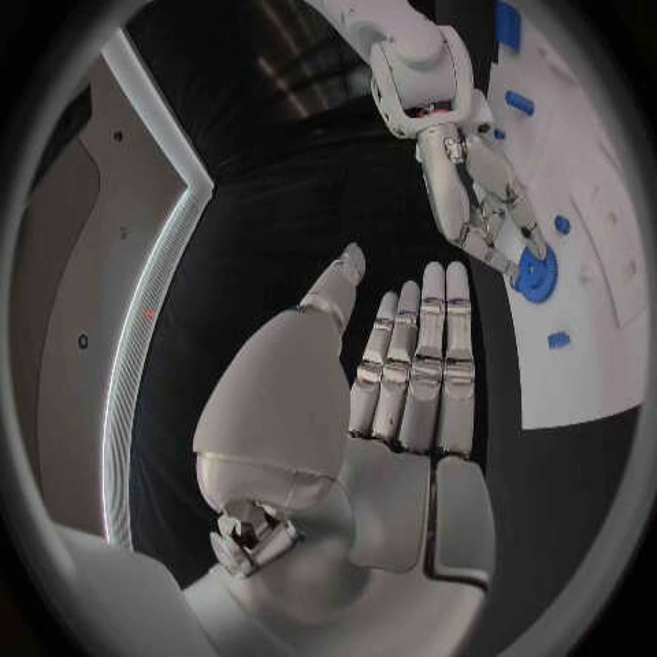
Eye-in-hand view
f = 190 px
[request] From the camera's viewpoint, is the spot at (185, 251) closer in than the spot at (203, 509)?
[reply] no
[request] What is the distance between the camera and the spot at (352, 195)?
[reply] approx. 0.805 meters
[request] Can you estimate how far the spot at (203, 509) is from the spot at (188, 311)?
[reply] approx. 0.774 meters
